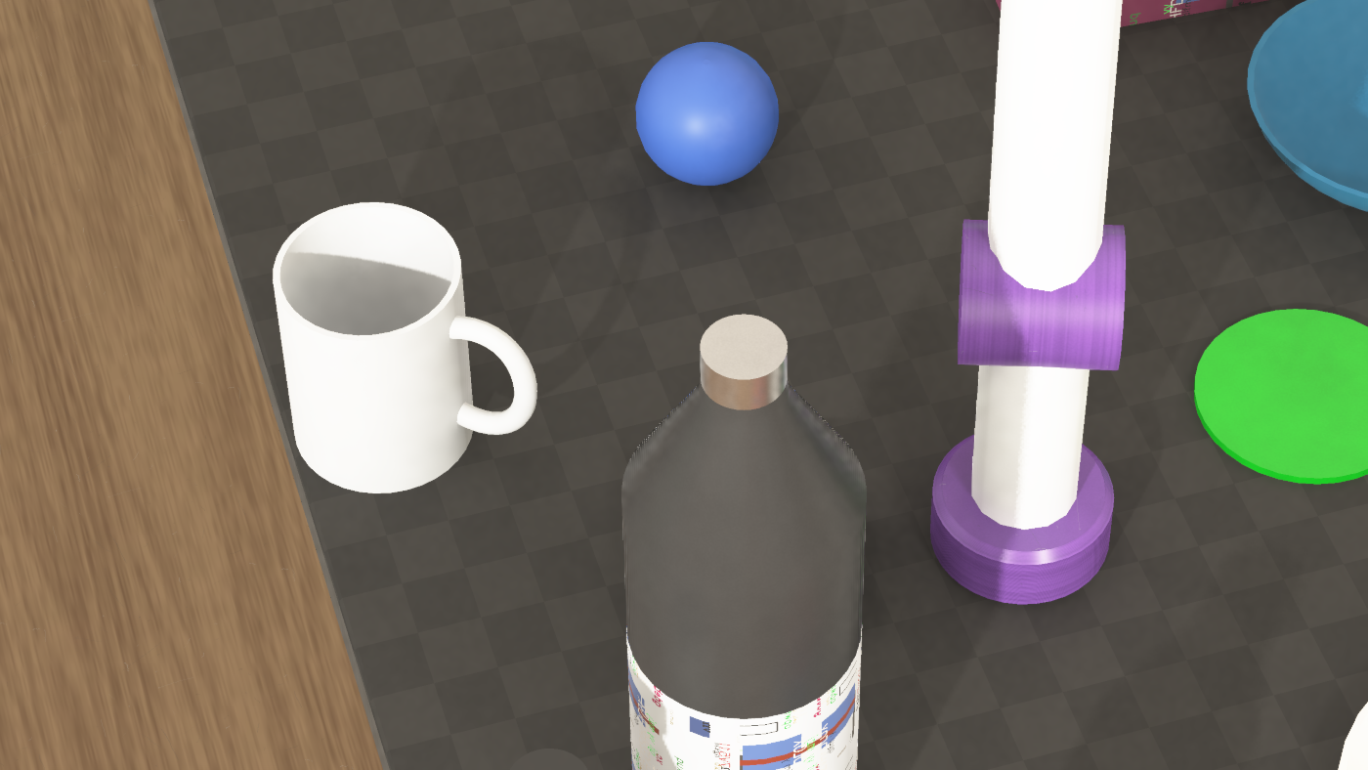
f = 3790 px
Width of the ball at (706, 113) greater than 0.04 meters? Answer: Yes.
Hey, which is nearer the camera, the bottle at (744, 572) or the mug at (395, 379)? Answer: The nearer one is the bottle.
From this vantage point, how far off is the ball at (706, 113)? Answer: About 1.7 meters.
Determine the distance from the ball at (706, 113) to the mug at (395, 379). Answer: 0.2 meters or so.
